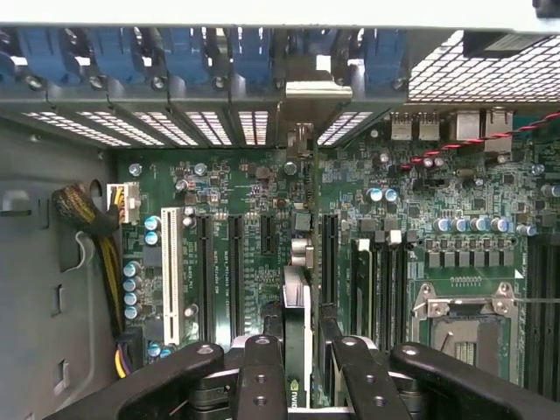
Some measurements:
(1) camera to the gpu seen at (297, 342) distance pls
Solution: The camera is 0.131 metres from the gpu seen at (297, 342).
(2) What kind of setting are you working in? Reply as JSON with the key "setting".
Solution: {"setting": "inside an open computer case with a green motherboard"}
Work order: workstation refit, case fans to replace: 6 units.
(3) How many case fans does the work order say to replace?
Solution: The work order says to replace 6 case fans.
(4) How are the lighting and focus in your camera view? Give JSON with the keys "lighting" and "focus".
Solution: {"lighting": "bright enough to see the board clearly", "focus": "mostly sharp"}
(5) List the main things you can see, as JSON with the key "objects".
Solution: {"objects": ["green circuit board", "gripper fingers", "card held between the fingers", "expansion slots", "memory slots", "bundle of black and yellow cables", "red wire", "blue plastic clips", "metal case"]}
